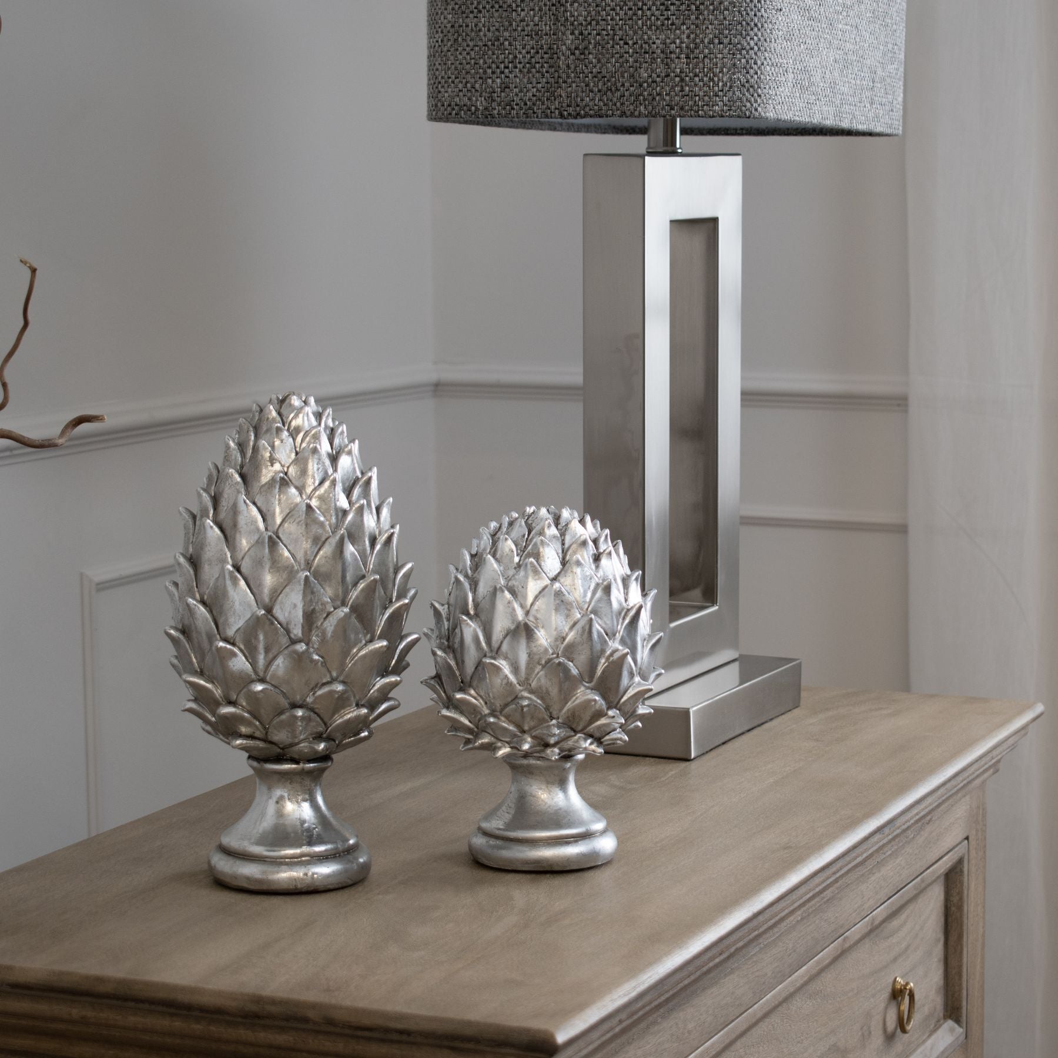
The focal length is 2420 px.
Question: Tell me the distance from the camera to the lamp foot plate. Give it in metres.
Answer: 1.74

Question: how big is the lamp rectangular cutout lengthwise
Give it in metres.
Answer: 0.31

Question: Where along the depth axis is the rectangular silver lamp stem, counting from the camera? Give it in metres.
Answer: 1.90

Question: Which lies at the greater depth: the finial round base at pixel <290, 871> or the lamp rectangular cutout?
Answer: lamp rectangular cutout

